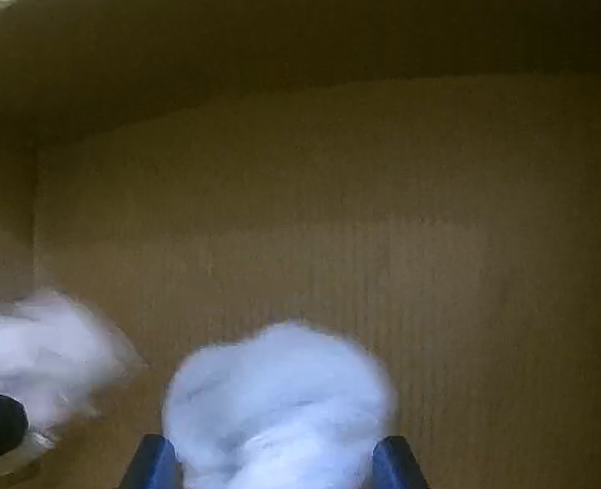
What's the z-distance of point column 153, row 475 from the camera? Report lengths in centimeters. 9.7 centimeters.
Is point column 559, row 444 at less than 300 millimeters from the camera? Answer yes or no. Yes.
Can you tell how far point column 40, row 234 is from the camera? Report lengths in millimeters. 239 millimeters.
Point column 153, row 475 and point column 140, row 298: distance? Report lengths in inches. 4.9 inches.
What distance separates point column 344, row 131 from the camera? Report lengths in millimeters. 192 millimeters.
